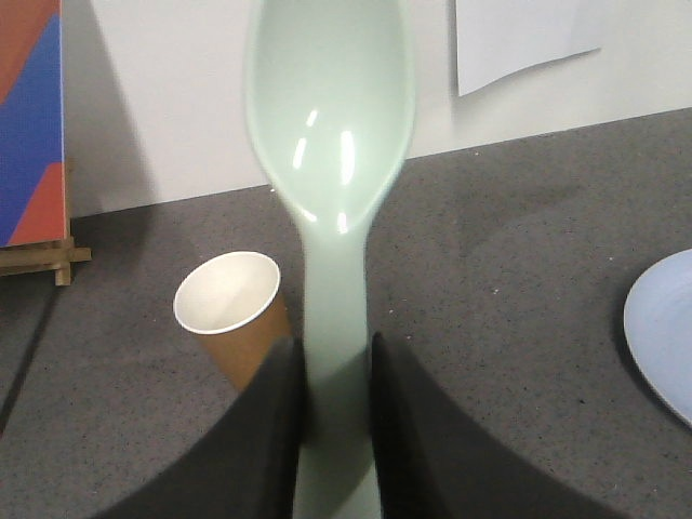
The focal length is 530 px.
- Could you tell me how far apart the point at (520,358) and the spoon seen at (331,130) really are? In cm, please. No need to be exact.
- About 42 centimeters.
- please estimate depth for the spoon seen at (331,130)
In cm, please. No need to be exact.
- About 13 centimeters.
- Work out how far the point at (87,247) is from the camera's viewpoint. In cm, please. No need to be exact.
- About 75 centimeters.
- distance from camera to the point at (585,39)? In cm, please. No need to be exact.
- About 66 centimeters.
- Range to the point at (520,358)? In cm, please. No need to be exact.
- About 49 centimeters.
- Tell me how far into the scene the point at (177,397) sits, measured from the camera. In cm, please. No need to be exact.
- About 53 centimeters.
